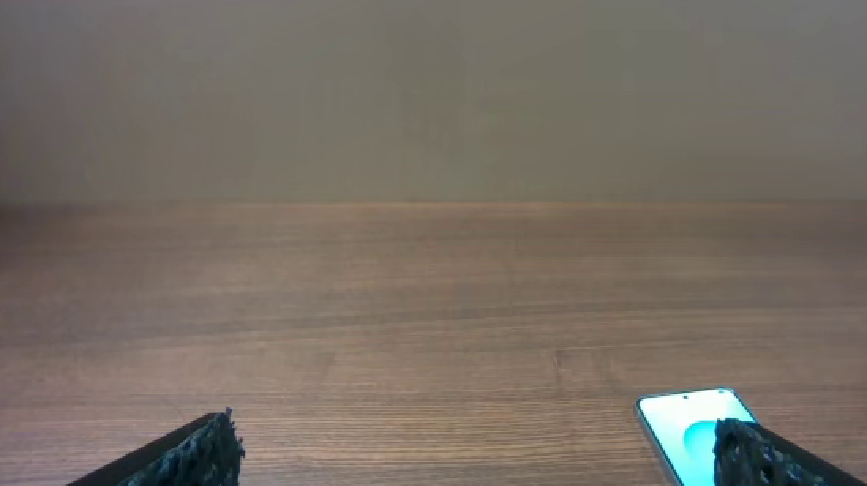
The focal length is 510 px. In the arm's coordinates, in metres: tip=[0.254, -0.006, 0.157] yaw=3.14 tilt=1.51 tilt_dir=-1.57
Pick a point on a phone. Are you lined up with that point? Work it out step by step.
Phone: pixel (681, 414)
Where the gripper would land if lowered straight down: below the picture
Offset right in the picture ≈ 0.125 m
Offset up in the picture ≈ 0.166 m
Picture right, in the arm's axes = (cos(yaw), sin(yaw)) = (cos(3.14), sin(3.14)) = (-1.000, 0.002)
Picture up, in the arm's axes = (-sin(yaw), cos(yaw)) = (-0.002, -1.000)
Move = offset right × picture right + offset up × picture up = 0.125 × (-1.000, 0.002) + 0.166 × (-0.002, -1.000) = (-0.125, -0.166) m
Goal = tip + move = (0.254, -0.006) + (-0.125, -0.166) = (0.129, -0.172) m
Distance to move = √((-0.125)² + (-0.166)²) = 0.208 m
Lined up (within 0.02 m)? 0.208 ≥ 0.02, so no
